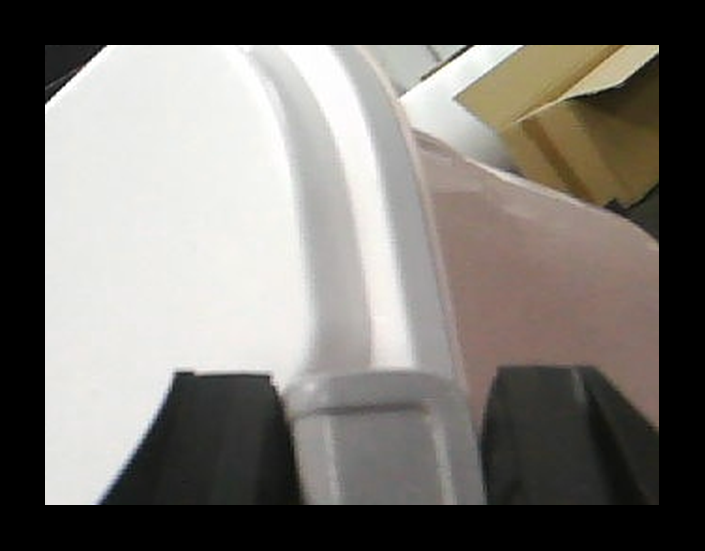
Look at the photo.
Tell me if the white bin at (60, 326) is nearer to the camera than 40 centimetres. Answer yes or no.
Yes
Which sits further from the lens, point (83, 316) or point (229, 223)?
point (83, 316)
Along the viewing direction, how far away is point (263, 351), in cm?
11.4
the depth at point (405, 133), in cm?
12.8
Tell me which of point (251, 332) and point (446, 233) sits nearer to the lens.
point (251, 332)
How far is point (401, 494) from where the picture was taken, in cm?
10.1
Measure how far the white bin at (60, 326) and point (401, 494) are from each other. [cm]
8.6
